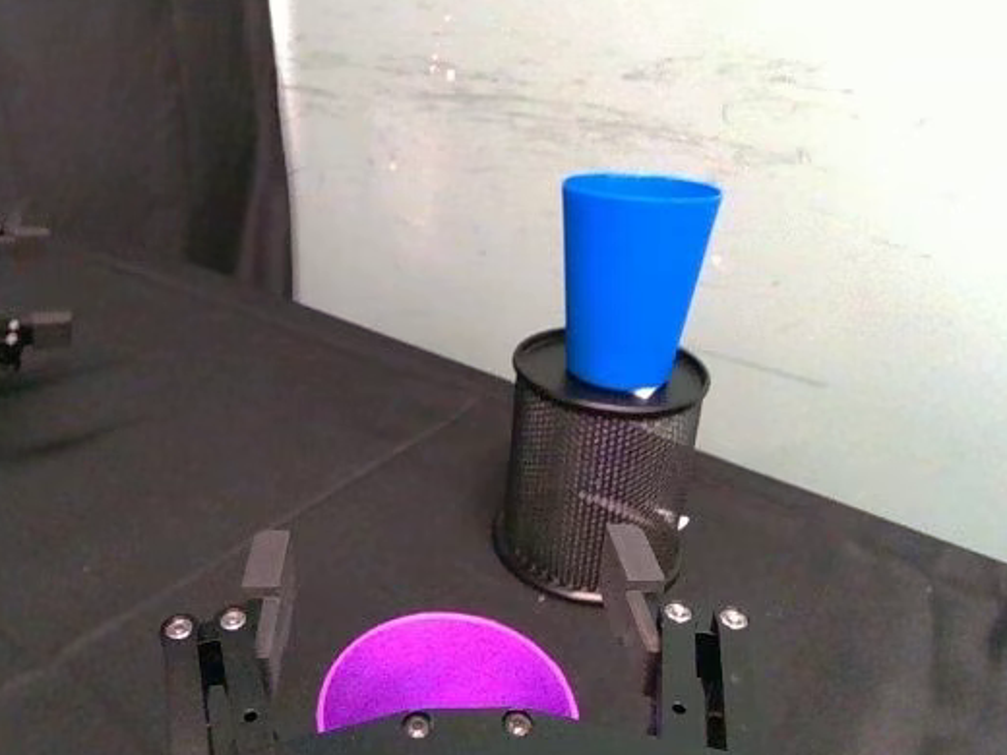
### What's the minimum gripper opening that fits around the blue cup seen at x=636, y=229 (centimeters)? Reply in plain English.
A grasp on the blue cup seen at x=636, y=229 requires a jaw opening of about 5.0 centimetres.

### Estimate how far from the lens the blue cup seen at x=636, y=229 is. [centimeters] Reply in plain English.
In camera coordinates, the blue cup seen at x=636, y=229 has a depth of 28.8 centimetres.

### I need the length of the blue cup seen at x=636, y=229. [centimeters] Reply in plain English.
Measured along its longest side, the blue cup seen at x=636, y=229 is about 9.5 centimetres.

